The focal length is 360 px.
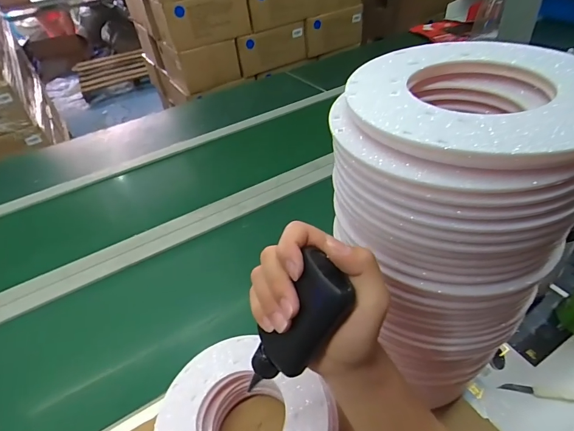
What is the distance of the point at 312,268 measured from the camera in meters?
0.25

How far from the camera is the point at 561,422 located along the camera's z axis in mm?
438

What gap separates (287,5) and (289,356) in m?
2.15

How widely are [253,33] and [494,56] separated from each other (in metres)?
1.94

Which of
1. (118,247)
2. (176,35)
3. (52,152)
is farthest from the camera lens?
(176,35)

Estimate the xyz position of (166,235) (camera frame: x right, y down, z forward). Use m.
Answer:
(-0.262, 0.043, 0.792)

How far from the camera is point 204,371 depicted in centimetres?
46.4

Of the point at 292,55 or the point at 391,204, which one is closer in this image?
the point at 391,204

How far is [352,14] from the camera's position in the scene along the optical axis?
87.22 inches

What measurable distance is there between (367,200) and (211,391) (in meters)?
0.32

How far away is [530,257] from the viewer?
10.38 inches

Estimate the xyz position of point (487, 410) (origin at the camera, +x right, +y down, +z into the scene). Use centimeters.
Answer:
(26.4, 25.6, 46.9)

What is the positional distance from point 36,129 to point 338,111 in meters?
2.10

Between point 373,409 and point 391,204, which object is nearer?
point 391,204

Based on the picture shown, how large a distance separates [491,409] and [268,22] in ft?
6.76

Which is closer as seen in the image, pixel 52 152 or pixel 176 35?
pixel 52 152

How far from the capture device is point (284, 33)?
2089mm

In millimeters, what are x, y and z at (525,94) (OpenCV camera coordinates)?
(197, -100, 295)

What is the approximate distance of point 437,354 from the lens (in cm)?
34.8

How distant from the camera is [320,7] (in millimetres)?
2096

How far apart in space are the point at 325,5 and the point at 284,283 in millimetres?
2249

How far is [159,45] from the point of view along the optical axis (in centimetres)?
209.3

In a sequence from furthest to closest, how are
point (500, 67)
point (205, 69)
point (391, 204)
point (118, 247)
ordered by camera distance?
point (205, 69)
point (118, 247)
point (500, 67)
point (391, 204)
